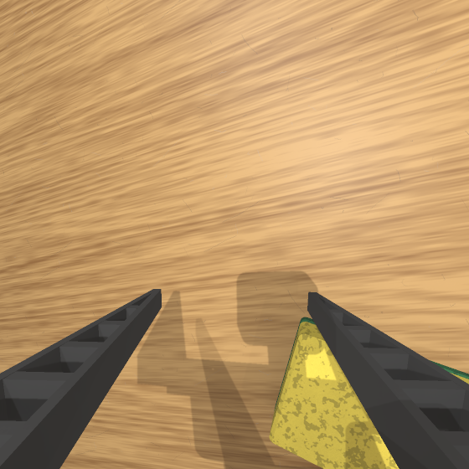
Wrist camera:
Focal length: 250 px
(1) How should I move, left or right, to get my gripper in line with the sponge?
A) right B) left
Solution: A
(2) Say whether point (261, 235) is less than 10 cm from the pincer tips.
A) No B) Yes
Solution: B
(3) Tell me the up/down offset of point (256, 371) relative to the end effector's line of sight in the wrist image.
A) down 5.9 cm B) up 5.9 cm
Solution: A
